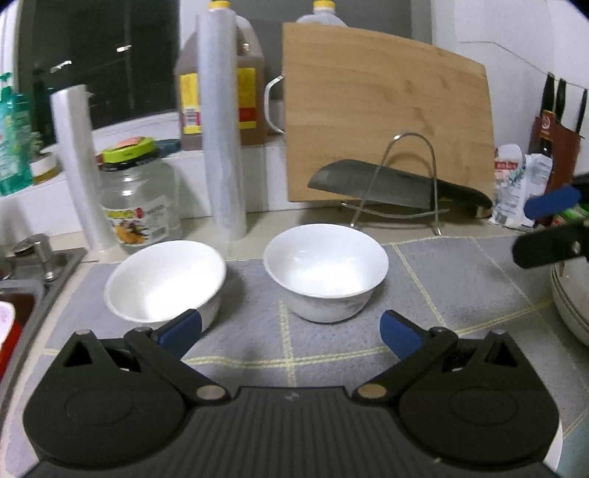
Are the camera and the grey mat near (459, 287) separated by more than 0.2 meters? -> yes
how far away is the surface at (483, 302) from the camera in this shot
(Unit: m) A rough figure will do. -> approximately 0.25 meters
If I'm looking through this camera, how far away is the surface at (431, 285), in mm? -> approximately 283 millimeters
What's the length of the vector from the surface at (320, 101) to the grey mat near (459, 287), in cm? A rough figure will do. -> approximately 28 centimeters
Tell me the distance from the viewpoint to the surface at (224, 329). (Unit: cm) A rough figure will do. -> approximately 23 centimeters
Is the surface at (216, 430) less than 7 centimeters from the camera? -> yes
